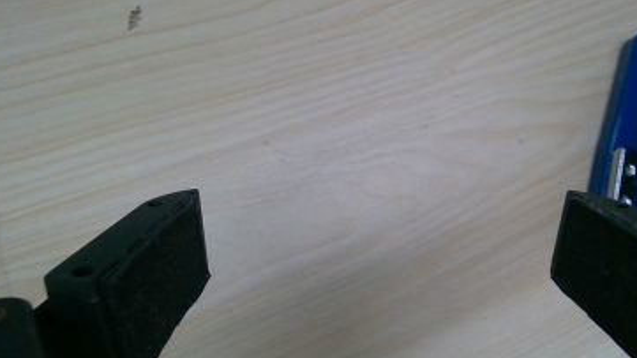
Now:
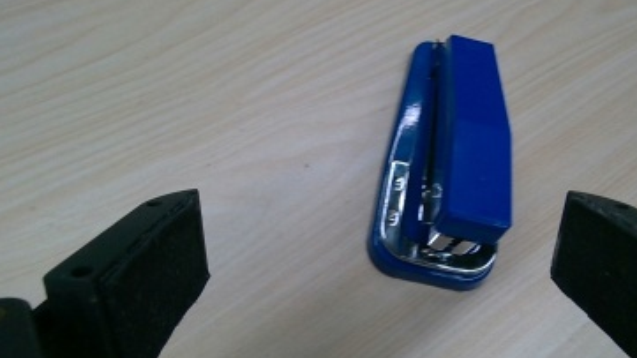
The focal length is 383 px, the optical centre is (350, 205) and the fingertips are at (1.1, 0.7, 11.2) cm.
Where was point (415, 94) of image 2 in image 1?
out of view
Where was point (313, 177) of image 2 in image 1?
[527, 153]
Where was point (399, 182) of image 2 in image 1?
[630, 168]
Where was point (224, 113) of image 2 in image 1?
[439, 78]
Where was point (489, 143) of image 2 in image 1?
out of view
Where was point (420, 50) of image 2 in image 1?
out of view
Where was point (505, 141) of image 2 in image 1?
out of view
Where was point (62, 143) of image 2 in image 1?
[289, 86]
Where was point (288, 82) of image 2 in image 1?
[500, 55]
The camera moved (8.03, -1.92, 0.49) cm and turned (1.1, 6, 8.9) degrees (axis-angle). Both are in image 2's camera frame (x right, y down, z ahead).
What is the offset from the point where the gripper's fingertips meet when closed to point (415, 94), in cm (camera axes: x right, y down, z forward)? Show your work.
Match in image 1: out of view, so can't triangulate
Depth: about 19.8 cm
Right of the camera = (x - centre x) * depth / focal length = (415 - 350) * 19.8 / 383 = 3.4 cm
Down from the camera = (y - centre y) * depth / focal length = (94 - 205) * 19.8 / 383 = -5.7 cm
From the fingertips = (right, down, depth) - fingertips = (3.4, -5.7, 19.8) - (1.1, 0.7, 11.2) = (2.3, -6.4, 8.6) cm
If I closed now, would that point be between the fingertips? no
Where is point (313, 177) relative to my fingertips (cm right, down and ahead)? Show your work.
Match in image 1: (527, 153)
Lens distortion: small
Without the rotation = (527, 153) rotated by (-1.1, -6, -8.9) degrees = (471, 140)
Shift in x = 471 - 313 = 158 px
Pixels from centre = 471 - 350 = 121 px
Depth = (focal length * move right - pixels from centre * move ahead) / shift = (383 * 8.03 - 121 * 0.49) / 158 = (3075.49 - 59.29) / 158 = 3016.2 / 158 = 19.1 cm
Right of the camera = (x - centre x) * depth / focal length = (313 - 350) * 19.1 / 383 = -1.8 cm
Down from the camera = (y - centre y) * depth / focal length = (177 - 205) * 19.1 / 383 = -1.4 cm
From the fingertips = (right, down, depth) - fingertips = (-1.8, -1.4, 19.1) - (1.1, 0.7, 11.2) = (-2.9, -2.1, 7.9) cm
If I closed now, would that point be between the fingertips? no
